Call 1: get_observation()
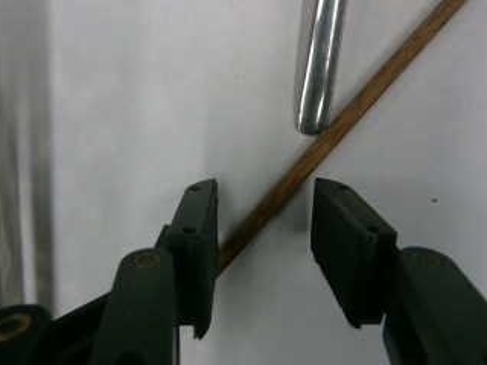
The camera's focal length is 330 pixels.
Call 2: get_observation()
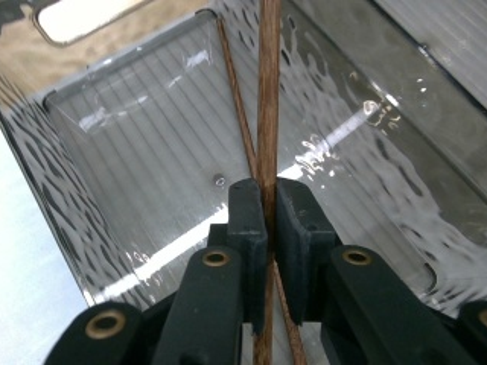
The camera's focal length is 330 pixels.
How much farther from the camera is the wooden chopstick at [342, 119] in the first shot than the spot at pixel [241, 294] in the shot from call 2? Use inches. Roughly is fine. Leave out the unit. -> 2
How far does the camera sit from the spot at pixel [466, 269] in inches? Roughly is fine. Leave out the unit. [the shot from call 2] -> 7
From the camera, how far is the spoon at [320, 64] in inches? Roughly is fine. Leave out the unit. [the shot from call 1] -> 4
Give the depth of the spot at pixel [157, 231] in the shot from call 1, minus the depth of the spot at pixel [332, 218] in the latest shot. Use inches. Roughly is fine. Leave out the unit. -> -4
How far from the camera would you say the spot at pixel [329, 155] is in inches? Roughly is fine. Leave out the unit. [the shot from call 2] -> 9
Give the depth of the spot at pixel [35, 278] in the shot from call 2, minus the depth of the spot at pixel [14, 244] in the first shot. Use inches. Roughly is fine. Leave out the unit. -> 3
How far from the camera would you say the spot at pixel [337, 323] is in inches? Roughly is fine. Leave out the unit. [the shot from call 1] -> 5
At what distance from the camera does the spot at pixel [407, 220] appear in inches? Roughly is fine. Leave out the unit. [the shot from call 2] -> 8
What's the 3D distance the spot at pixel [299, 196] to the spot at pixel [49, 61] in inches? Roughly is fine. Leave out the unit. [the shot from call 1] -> 4
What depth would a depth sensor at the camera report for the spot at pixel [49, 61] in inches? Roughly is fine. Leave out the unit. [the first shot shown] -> 4
